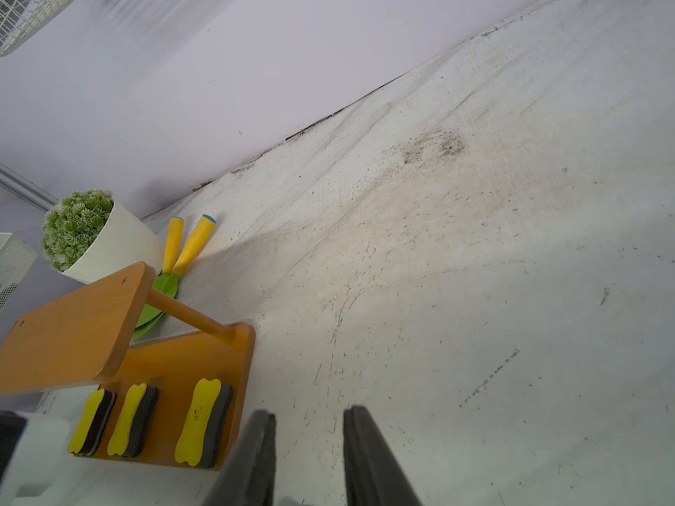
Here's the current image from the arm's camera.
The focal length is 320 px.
The spot at pixel x=258, y=317 and the shelf at pixel x=66, y=328 are 190 millimetres apart.
The 3D distance between the spot at pixel x=637, y=370 and the spot at pixel x=478, y=224 comes to 136 millimetres.
The additional distance from the camera to the spot at pixel x=164, y=56, beyond the spot at pixel x=258, y=317, is 71 millimetres.
By my estimate, the shelf at pixel x=66, y=328 is 290 millimetres from the camera.
Going straight from the spot at pixel x=414, y=187 to the spot at pixel x=3, y=237 covers 712 millimetres.
